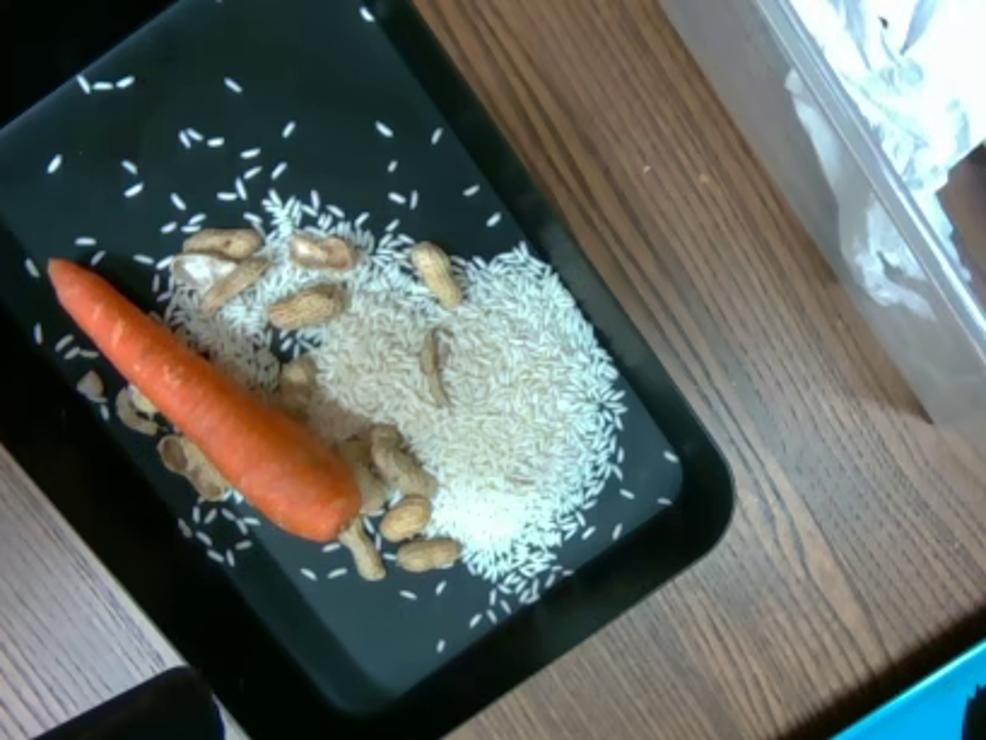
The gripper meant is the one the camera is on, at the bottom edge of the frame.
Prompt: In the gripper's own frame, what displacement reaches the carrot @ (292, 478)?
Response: left: 101 mm, down: 56 mm and forward: 158 mm

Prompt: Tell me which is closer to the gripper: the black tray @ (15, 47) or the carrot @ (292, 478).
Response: the carrot

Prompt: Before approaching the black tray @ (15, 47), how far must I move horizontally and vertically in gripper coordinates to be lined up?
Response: left: 187 mm and up: 75 mm

